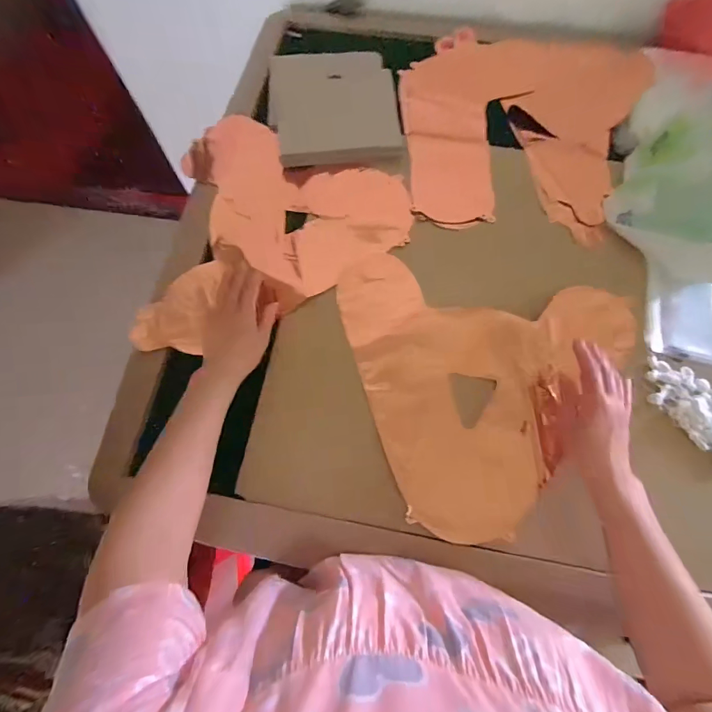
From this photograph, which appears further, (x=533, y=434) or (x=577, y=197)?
(x=577, y=197)

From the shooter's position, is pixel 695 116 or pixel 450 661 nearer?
pixel 450 661

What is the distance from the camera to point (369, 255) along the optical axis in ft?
1.80

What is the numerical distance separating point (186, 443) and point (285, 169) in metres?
0.45

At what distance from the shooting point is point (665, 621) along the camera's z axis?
34.7 cm

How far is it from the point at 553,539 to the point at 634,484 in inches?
4.16

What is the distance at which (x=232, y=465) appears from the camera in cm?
45.7

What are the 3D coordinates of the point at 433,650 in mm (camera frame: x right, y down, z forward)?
(55, 209, 273)

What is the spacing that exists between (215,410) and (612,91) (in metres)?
0.80

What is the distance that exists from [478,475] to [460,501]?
0.04 meters

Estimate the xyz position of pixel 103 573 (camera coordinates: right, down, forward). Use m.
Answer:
(-0.211, 0.182, 0.323)

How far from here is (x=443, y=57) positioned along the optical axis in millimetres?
697

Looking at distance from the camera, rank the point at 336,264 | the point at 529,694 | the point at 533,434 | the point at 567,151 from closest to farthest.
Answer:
the point at 529,694 → the point at 533,434 → the point at 336,264 → the point at 567,151

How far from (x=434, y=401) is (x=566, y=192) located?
402 millimetres

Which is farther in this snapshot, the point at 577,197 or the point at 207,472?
the point at 577,197

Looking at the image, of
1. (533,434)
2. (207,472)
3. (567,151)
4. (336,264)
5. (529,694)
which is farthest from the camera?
(567,151)

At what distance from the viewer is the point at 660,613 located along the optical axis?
350 millimetres

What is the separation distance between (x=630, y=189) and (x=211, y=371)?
2.084 feet

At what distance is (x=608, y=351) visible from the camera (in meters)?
0.51

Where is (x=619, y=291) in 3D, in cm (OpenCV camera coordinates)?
(36.6, -9.0, 53.8)

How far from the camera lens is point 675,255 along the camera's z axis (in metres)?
0.55

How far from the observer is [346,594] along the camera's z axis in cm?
31.0

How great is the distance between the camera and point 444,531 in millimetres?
455
